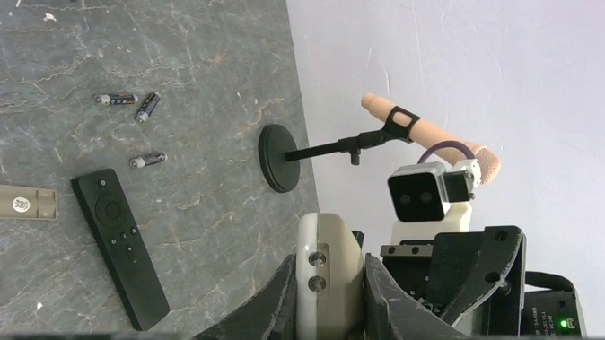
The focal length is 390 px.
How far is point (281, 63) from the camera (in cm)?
71.2
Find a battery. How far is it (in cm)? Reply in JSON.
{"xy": [149, 105], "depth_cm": 39.5}
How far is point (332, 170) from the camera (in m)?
0.840
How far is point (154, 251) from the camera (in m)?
0.393
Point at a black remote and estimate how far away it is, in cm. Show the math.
Location: (99, 192)
Edges: (91, 173), (154, 324)
Size in the image = sqrt((154 - 91)^2 + (324 - 173)^2) = 164 px
Physical size ≈ 15.0 cm
Depth = focal length * physical size / size in the image = 390 * 15.0 / 164 = 35.7 cm
